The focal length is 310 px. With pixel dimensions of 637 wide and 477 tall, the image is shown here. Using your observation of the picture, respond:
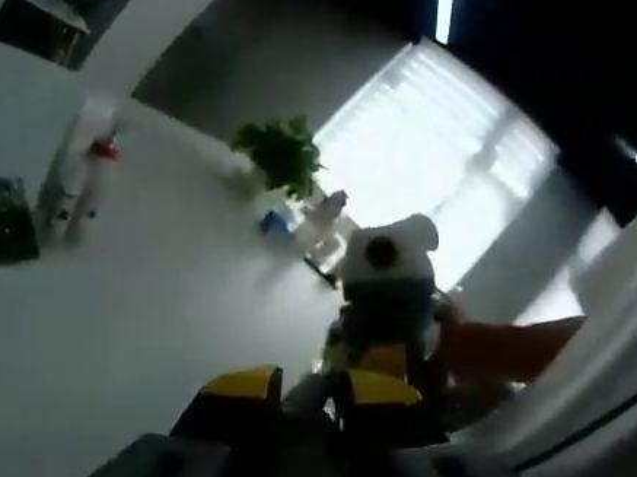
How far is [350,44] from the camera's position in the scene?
2465 millimetres

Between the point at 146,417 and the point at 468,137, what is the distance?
105.83 inches

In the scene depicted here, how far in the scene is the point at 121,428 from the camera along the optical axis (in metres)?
0.204

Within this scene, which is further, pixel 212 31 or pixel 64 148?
pixel 212 31

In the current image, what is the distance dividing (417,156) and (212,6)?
2957 mm

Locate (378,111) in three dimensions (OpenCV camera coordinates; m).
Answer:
(0.514, -1.075, 2.440)

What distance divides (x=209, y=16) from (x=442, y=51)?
261.0cm

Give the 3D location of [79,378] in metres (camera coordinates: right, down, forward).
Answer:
(-0.227, 0.137, 0.206)

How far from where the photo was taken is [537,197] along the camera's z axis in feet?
6.985

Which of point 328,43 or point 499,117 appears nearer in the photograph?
point 499,117

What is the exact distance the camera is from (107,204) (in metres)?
0.441

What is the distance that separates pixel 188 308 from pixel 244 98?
106.59 inches

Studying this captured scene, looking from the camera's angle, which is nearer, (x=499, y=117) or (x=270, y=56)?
(x=499, y=117)

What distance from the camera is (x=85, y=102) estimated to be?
243 millimetres

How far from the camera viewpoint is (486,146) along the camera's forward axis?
2.236m

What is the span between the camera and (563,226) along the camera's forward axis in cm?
206.8

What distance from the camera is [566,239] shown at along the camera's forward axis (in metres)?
2.059

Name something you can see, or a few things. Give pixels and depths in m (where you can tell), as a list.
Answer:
- potted green plant [277,155]: 1.151 m
- white table [51,344]
